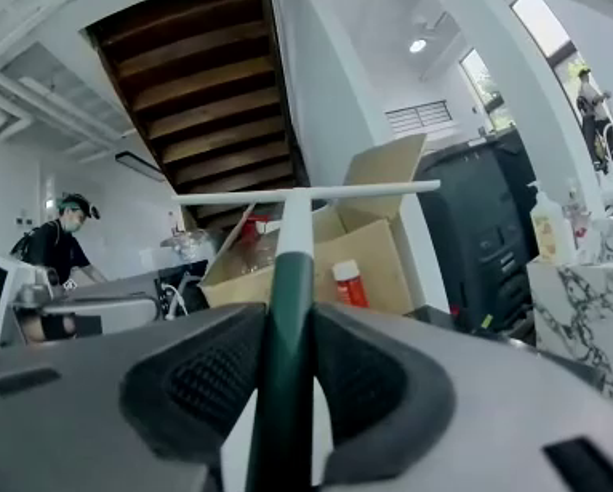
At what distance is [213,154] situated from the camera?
82.10 inches

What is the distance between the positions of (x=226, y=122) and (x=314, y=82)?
947 mm

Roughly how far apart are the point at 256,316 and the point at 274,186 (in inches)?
101.61

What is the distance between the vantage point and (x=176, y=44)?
45.45 inches

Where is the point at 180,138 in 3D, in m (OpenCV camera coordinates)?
(-1.131, -0.909, 1.812)

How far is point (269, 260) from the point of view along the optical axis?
36.18 inches

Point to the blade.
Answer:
(304, 197)

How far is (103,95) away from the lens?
1.325m

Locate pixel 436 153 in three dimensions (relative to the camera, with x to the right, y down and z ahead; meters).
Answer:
(0.601, -0.395, 0.975)

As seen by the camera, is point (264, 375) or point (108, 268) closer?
point (264, 375)

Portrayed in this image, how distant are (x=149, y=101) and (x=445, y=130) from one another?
5.909 metres

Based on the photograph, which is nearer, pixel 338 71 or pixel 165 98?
pixel 338 71

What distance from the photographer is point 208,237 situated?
1.746m

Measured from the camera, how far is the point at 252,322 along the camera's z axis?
0.103 metres

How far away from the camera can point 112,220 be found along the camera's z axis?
2.647 meters

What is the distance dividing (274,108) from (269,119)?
0.387 feet

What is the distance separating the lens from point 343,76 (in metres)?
0.878

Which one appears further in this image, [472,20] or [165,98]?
[165,98]
